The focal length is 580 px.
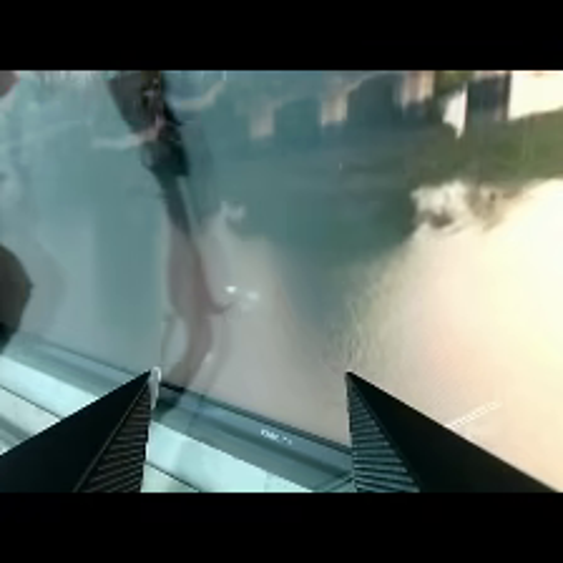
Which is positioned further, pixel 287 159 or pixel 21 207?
pixel 21 207

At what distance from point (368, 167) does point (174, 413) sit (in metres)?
0.261

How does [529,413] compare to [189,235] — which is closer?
[529,413]

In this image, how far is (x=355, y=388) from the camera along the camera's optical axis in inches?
7.23

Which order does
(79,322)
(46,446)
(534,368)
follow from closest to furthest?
(46,446)
(534,368)
(79,322)

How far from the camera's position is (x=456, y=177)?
30.3 centimetres

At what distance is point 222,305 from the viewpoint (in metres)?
0.437

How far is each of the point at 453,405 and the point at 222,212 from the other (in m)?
0.213

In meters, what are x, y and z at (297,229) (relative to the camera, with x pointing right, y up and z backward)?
(0.035, 0.055, -0.380)

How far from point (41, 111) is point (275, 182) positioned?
0.333m

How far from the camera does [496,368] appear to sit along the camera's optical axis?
0.299m

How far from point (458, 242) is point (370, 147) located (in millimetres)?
78

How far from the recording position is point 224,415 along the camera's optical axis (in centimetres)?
44.6

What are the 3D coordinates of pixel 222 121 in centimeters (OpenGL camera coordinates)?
(-1.6, 13.9, -41.8)

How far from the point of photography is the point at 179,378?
48.3cm

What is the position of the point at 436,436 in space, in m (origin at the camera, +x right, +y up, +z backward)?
(0.049, -0.032, -0.148)

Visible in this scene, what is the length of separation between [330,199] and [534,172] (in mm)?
119

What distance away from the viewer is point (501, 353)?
297 millimetres

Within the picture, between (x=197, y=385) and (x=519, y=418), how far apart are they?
248mm

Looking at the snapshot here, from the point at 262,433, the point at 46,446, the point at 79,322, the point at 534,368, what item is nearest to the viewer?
the point at 46,446

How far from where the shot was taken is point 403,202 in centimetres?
32.6

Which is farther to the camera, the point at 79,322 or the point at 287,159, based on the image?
the point at 79,322

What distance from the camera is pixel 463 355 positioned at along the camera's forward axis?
31.0cm
